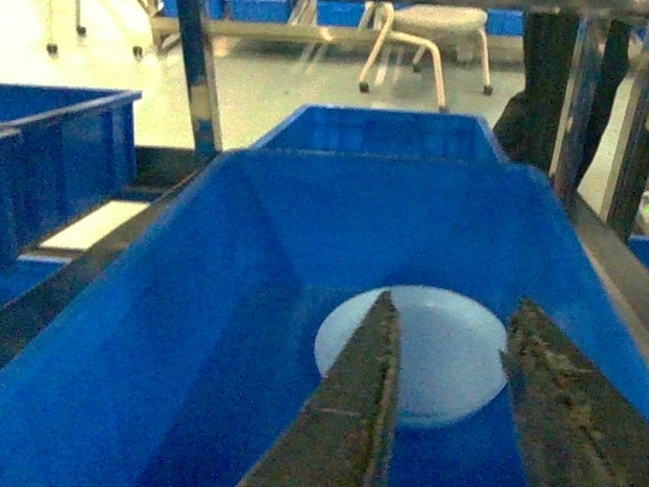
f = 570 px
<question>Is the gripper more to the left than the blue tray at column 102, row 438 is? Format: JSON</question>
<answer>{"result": false}</answer>
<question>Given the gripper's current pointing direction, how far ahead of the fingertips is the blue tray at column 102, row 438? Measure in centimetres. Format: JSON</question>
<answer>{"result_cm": 13.9}</answer>
